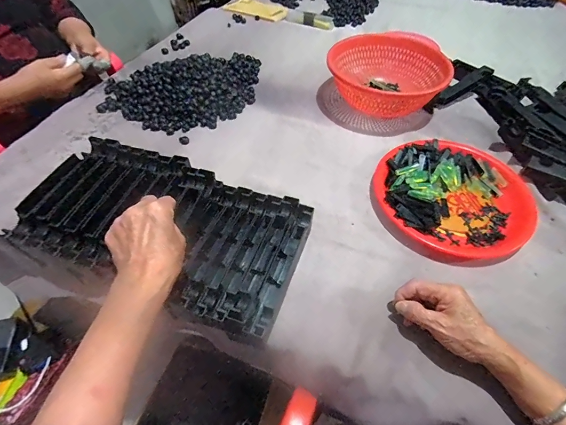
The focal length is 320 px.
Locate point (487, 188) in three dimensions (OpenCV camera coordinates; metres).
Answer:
(0.369, -0.044, 0.555)

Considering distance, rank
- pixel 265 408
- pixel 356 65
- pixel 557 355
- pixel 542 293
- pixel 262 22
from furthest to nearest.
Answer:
pixel 262 22 > pixel 356 65 > pixel 265 408 > pixel 542 293 > pixel 557 355

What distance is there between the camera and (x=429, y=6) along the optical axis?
118.9cm

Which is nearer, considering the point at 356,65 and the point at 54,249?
the point at 54,249

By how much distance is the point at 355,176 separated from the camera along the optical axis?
1.944ft

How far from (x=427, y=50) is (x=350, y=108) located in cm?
20.6

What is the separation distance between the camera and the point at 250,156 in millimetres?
638

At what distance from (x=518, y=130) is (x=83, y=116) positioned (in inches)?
34.66

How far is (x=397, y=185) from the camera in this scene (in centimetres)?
54.6

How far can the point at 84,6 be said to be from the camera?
5.282 ft

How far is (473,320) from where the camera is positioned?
1.164 feet

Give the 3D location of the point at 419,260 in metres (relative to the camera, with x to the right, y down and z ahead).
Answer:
(0.206, 0.073, 0.474)

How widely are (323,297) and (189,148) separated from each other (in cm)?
40.2

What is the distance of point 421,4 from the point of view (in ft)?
3.981

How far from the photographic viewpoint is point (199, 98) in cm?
71.3

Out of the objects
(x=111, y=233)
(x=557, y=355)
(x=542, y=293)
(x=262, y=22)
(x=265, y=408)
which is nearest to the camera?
(x=111, y=233)

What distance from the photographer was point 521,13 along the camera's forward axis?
115.3cm

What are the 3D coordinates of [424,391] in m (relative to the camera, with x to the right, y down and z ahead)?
(0.167, 0.211, 0.370)

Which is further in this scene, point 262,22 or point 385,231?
point 262,22

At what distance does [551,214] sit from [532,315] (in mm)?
207

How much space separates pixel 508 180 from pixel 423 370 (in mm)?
385

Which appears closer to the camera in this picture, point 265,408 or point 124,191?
point 124,191

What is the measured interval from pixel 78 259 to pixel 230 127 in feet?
1.312
